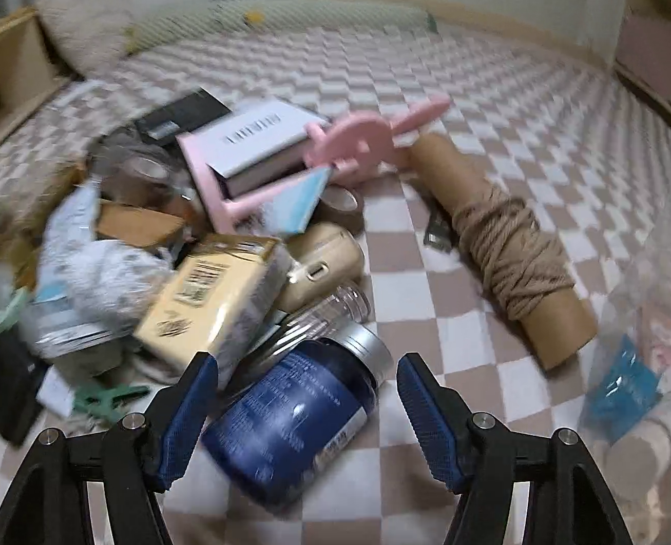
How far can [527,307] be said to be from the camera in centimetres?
16.6

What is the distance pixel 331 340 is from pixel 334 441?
0.046 m

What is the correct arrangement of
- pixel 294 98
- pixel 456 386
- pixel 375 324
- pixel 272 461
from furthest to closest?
pixel 294 98 > pixel 375 324 > pixel 456 386 > pixel 272 461

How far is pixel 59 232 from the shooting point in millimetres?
173

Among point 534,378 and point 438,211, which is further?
point 438,211

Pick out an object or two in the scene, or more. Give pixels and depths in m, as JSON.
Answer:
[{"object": "blue jar", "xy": [296, 415], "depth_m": 0.114}, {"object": "checkered bed", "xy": [409, 261], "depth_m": 0.219}]

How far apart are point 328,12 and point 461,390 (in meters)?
0.906

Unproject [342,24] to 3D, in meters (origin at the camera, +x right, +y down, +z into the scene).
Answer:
(0.035, -0.659, 0.655)

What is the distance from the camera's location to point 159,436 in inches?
2.50

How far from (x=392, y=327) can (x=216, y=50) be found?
73.5 centimetres

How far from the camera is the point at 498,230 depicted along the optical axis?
0.596ft

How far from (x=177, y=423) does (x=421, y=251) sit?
19.5cm

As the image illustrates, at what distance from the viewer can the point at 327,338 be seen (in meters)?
0.146

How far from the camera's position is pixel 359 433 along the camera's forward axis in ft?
0.490

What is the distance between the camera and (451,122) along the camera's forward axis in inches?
13.59

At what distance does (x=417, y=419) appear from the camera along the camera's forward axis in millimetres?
89

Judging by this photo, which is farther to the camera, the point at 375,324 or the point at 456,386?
the point at 375,324

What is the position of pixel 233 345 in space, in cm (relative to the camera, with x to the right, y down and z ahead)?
(-4.3, 3.1, 12.7)
